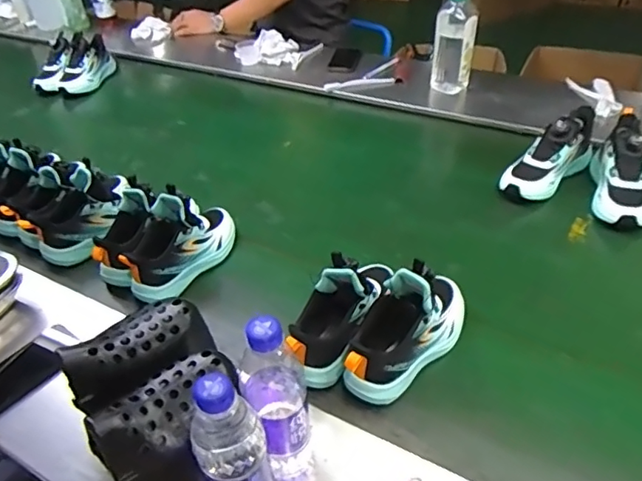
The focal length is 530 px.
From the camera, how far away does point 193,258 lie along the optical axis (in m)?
0.824

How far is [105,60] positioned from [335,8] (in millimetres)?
717

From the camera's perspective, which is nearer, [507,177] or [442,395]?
[442,395]

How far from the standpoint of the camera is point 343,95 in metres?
1.341

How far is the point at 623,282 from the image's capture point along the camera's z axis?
86.8cm

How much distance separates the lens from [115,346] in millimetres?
533

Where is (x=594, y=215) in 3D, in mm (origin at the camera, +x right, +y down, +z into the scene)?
(458, -40, 937)

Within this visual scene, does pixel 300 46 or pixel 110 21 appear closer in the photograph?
pixel 300 46

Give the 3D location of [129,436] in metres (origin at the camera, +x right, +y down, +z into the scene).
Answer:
(-0.175, 0.178, 0.466)

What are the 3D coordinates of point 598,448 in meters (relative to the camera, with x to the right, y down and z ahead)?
(0.306, 0.231, 0.598)

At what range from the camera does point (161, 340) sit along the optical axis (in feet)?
1.795

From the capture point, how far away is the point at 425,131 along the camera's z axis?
1.350 metres

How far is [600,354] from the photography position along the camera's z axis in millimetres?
700

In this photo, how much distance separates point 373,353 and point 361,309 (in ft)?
0.229

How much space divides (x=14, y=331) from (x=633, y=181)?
1.021 meters

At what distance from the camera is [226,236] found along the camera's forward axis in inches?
34.82

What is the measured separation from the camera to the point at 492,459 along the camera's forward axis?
61.1 centimetres

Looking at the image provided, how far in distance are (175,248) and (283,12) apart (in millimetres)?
1109

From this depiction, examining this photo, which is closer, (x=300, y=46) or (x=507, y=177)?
(x=507, y=177)

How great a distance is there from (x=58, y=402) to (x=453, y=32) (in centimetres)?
111.4

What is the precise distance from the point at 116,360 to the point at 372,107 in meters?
0.997

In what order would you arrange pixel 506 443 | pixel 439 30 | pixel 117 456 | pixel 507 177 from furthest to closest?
pixel 439 30 > pixel 507 177 > pixel 506 443 > pixel 117 456

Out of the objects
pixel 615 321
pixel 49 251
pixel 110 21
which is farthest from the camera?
pixel 110 21
